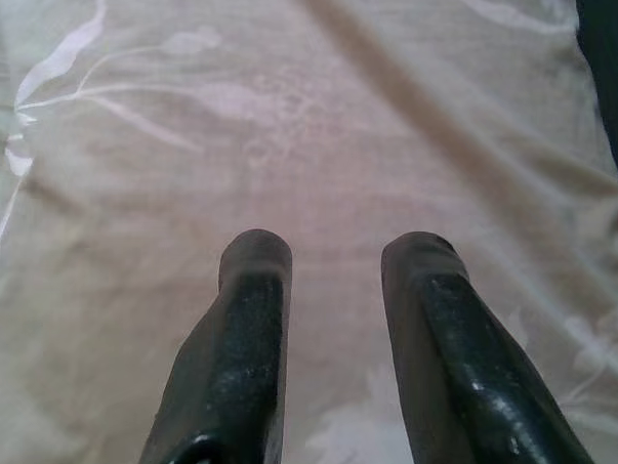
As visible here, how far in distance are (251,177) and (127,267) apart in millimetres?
61

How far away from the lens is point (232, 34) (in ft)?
0.65

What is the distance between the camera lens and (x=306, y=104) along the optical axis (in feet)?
0.65

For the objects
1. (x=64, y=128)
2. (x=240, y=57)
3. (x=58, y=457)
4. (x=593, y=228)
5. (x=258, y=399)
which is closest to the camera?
(x=258, y=399)

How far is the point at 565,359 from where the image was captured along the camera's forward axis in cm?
20.1

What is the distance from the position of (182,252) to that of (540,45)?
26.0 cm

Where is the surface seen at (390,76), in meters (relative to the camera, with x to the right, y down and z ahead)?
(0.043, -0.081, 0.213)

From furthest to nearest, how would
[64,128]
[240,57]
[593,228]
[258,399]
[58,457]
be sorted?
[593,228]
[240,57]
[64,128]
[58,457]
[258,399]

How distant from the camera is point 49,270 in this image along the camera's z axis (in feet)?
0.49

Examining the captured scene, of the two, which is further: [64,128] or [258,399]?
[64,128]

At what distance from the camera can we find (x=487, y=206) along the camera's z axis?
0.667ft

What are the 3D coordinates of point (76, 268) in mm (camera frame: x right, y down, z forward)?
(-86, 14, 151)

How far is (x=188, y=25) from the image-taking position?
19.5 cm

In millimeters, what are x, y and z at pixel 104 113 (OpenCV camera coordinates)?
(-86, -50, 171)

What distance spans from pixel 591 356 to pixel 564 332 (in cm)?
2.0

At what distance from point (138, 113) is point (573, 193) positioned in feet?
0.75

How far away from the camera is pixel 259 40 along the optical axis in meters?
0.20

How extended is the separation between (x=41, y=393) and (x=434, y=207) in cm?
17.3

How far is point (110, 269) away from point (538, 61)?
27.3 centimetres

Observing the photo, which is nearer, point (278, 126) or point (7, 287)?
point (7, 287)

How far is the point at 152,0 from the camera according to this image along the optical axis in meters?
0.20

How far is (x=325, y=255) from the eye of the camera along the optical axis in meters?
0.17

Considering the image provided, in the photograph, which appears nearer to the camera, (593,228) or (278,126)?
(278,126)
